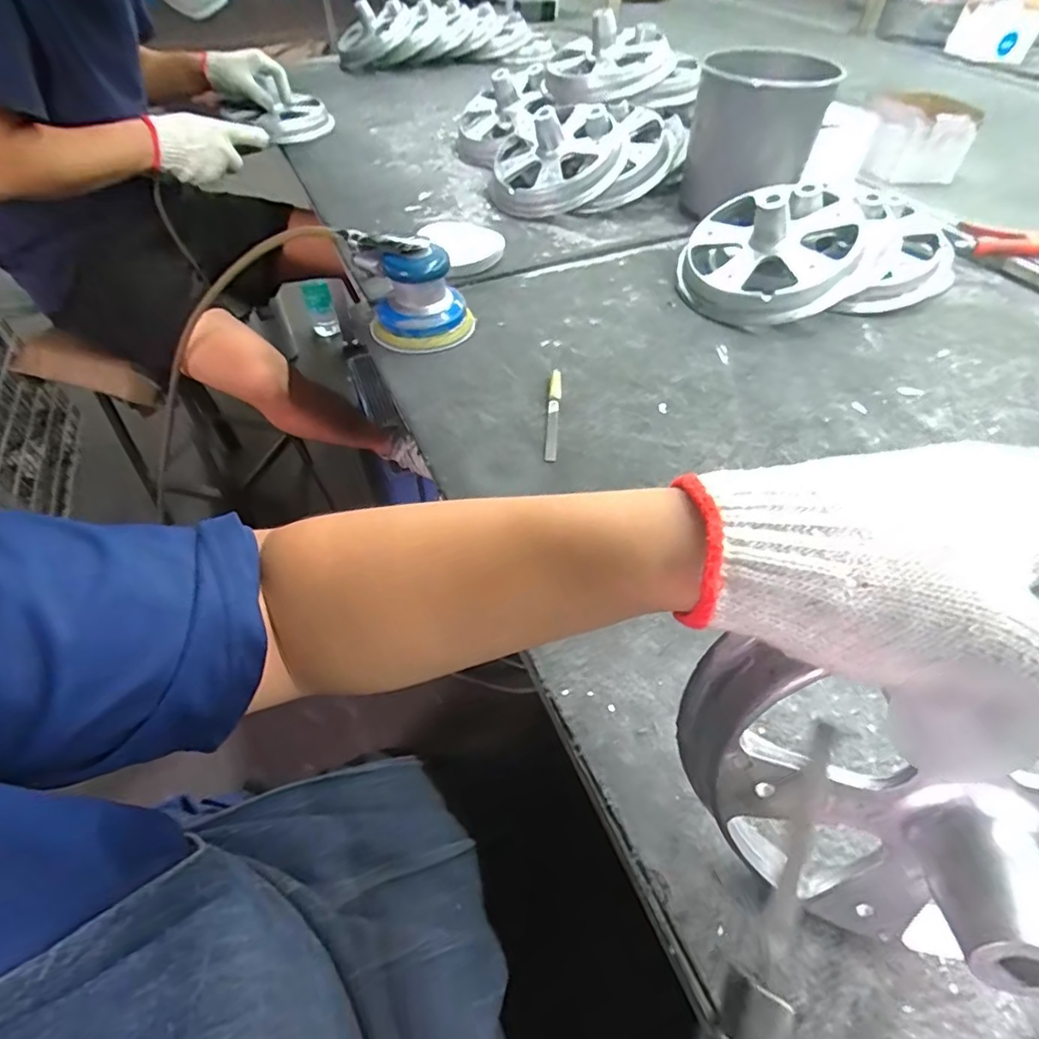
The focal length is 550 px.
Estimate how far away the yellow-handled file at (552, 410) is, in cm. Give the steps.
Endpoints: (557, 369), (549, 463)
Real size ≈ 9.4 cm
Apparent size = √((557 - 549)² + (463 - 369)²) = 94 px
Distance = focal length × real size / apparent size = 550 × 9.4 / 94 = 55.0 cm
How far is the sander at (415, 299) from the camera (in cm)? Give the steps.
Endpoints: (394, 235), (431, 353)
Real size ≈ 14.0 cm
Apparent size = √((431 - 394)² + (353 - 235)²) = 124 px
Distance = focal length × real size / apparent size = 550 × 14.0 / 124 = 62.1 cm
